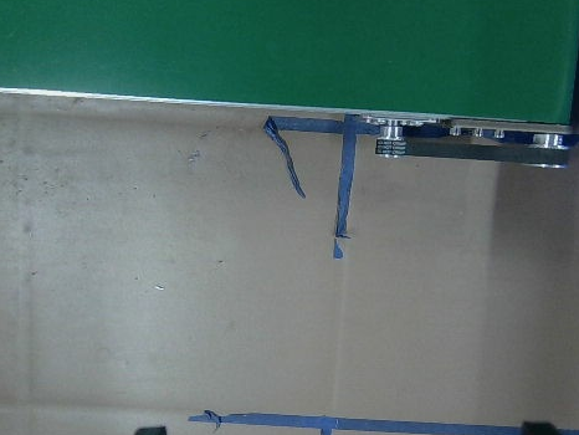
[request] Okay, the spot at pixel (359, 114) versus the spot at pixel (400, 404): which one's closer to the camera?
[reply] the spot at pixel (359, 114)
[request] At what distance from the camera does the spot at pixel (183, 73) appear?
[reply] 37.0 centimeters
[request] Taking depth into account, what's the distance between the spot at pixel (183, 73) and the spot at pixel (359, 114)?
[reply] 11.7 centimeters
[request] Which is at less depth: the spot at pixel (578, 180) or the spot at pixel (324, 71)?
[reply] the spot at pixel (324, 71)
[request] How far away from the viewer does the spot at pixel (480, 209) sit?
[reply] 44.9 centimeters
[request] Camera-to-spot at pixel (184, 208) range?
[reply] 45.1 centimeters
